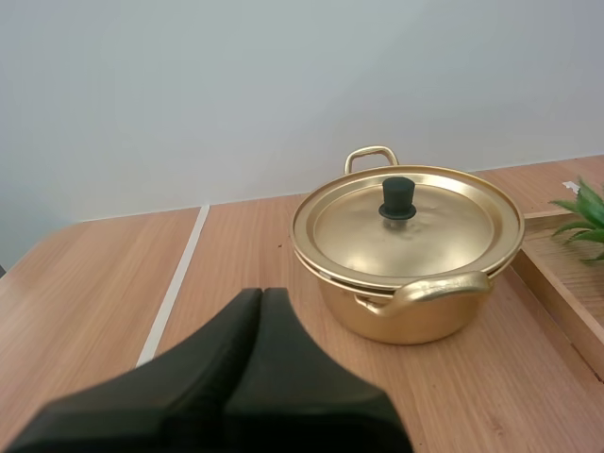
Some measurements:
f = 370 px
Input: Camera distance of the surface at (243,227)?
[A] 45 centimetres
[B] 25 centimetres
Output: [A]
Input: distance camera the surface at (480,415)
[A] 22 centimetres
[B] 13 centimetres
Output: [A]
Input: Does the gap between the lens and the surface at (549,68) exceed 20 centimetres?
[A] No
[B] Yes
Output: [B]
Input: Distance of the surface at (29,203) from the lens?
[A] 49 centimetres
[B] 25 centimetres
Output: [A]
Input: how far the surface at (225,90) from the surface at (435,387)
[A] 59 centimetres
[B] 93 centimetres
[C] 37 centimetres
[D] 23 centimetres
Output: [C]
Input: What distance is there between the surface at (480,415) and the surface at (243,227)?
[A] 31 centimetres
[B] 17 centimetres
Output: [A]
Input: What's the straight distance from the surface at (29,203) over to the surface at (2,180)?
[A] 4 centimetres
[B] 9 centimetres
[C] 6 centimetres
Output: [A]
